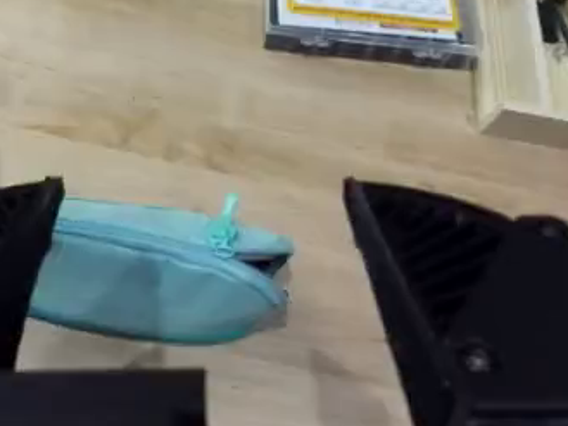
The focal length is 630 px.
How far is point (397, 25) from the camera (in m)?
0.561
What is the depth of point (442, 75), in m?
0.587
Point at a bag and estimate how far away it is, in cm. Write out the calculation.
Location: (157, 273)
Edge pixels: (161, 207), (161, 340)
Size in the image = 340 - 207 = 133 px
Real size ~ 8.7 cm
Depth = focal length * real size / size in the image = 630 * 8.7 / 133 = 41.2 cm
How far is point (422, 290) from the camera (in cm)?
13.0
